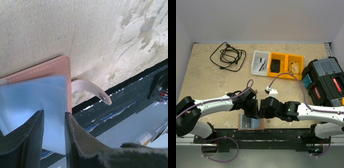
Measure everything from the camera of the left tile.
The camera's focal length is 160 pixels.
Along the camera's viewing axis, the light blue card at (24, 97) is 5.3 inches out.
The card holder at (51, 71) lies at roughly 5.9 inches from the camera.
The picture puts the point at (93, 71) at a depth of 7.9 inches.
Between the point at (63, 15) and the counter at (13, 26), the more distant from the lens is the point at (63, 15).
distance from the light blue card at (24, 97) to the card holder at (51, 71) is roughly 1.4 inches
